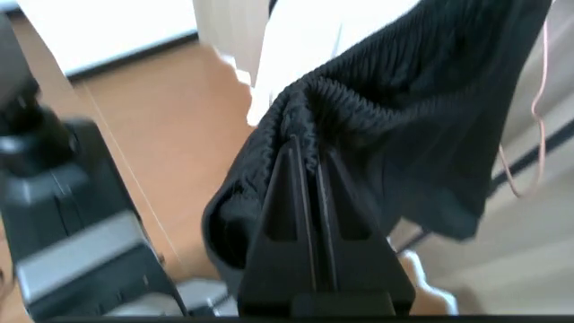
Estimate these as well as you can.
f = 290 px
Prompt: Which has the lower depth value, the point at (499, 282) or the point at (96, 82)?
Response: point at (499, 282)

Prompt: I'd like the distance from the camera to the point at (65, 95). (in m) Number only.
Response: 1.64

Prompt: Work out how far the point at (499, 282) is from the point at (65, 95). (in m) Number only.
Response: 2.22

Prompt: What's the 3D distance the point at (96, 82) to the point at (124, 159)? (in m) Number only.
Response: 0.60

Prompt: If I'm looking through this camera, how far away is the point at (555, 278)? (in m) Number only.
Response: 0.80

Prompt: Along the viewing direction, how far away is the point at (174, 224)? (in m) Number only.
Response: 1.32

